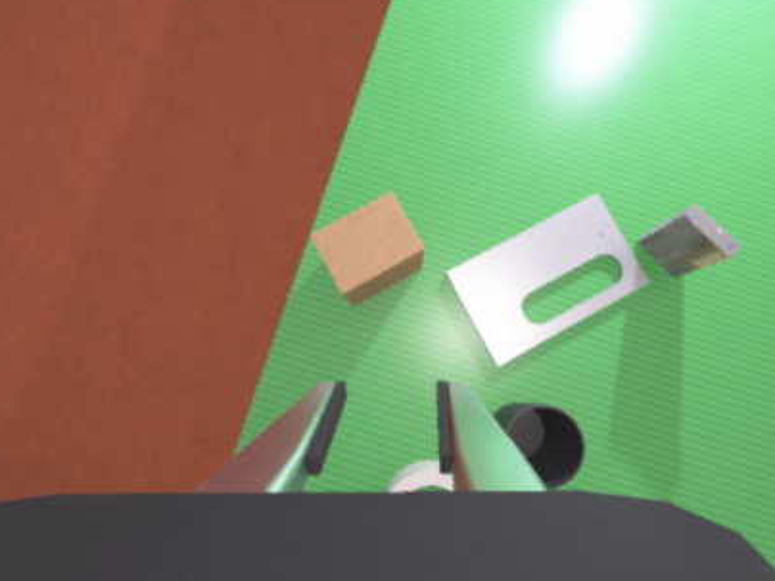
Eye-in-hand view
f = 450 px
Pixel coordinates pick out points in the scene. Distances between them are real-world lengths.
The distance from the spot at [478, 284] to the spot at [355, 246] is 0.153 metres.
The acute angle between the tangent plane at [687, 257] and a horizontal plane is 90°.
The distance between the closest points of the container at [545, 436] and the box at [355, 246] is 0.175 metres.
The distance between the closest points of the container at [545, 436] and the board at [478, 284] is 0.043 metres.
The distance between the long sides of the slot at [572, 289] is 0.039 metres.
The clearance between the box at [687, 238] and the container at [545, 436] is 0.222 metres.
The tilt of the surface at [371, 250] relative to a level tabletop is 0°.
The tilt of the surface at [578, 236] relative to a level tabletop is 0°.
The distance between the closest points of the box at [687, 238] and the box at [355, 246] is 0.255 metres.
